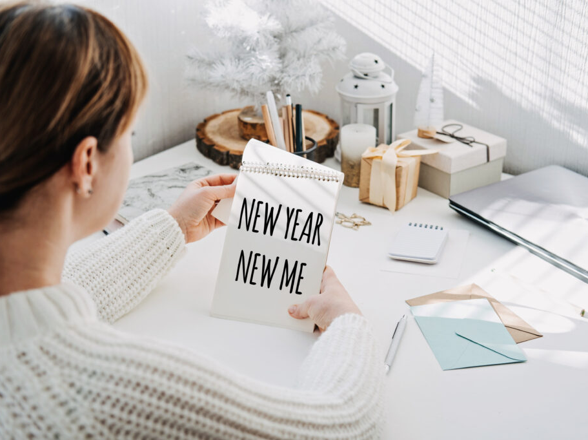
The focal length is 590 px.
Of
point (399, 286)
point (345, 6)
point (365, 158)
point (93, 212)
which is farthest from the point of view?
point (345, 6)

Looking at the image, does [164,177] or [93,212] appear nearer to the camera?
[93,212]

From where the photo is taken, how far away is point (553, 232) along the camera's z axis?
1024mm

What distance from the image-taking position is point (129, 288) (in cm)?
89

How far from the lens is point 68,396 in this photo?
527mm

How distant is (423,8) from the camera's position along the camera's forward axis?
139cm

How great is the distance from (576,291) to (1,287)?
82 cm

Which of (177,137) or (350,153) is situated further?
(177,137)

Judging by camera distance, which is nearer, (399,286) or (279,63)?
(399,286)

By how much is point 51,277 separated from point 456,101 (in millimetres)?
1089

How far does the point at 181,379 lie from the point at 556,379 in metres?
0.50

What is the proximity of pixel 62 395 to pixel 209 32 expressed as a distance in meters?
1.06

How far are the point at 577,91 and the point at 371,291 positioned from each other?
0.65m

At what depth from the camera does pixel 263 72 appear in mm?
1277

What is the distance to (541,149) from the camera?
4.31 feet

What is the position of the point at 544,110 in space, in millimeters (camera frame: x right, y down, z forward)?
(546, -239, 1282)

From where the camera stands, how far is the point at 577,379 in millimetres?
762

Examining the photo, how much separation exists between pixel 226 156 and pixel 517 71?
68cm

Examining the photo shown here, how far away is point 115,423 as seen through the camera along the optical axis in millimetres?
534

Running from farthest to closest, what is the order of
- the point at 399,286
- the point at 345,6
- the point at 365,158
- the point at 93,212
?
the point at 345,6, the point at 365,158, the point at 399,286, the point at 93,212

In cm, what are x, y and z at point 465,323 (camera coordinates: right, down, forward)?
(25, 15, 87)

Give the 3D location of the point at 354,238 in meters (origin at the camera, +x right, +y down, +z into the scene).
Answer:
(0.11, 0.04, 1.11)

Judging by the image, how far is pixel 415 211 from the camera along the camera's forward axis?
3.92ft
